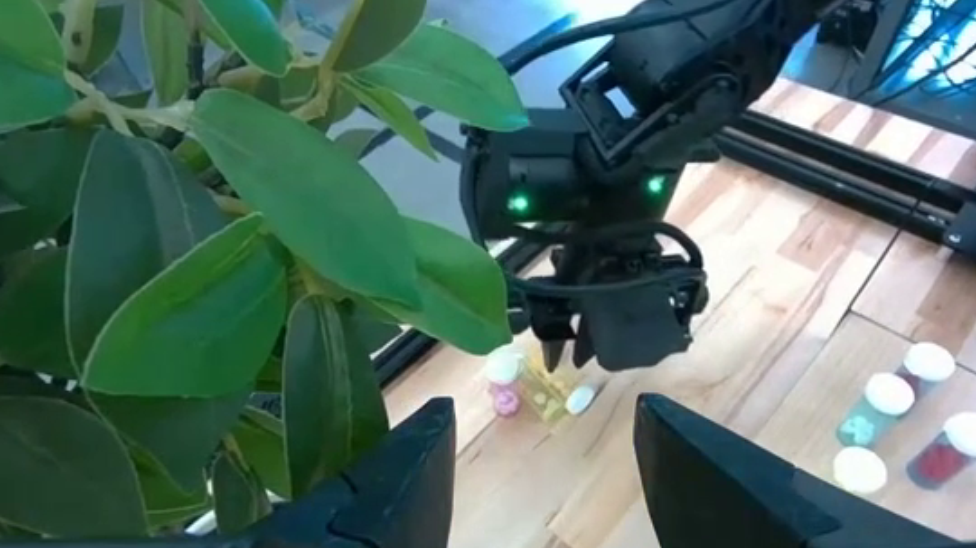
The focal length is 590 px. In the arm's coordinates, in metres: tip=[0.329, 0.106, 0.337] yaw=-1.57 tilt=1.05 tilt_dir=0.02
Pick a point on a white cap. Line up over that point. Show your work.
White cap: pixel (973, 431)
Spot straight below the gripper: below the image
Gap right in the image ~ 0.270 m
Gap up in the image ~ 0.118 m
Image right, in the arm's axes = (cos(yaw), sin(yaw)) = (cos(-1.57), sin(-1.57)) = (0.001, -1.000)
Image up, in the arm's axes = (-sin(yaw), cos(yaw)) = (1.000, 0.001)
Move = gap right * image right + gap up * image up = 0.270 * (0.001, -1.000) + 0.118 * (1.000, 0.001) = (0.118, -0.270) m
Target = tip + move = (0.329, 0.106) + (0.118, -0.270) = (0.447, -0.164) m
Distance to move = sqrt(0.118**2 + (-0.270)**2) = 0.295 m
Lined up to begin with (within 0.02 m)? 0.295 >= 0.02, so no
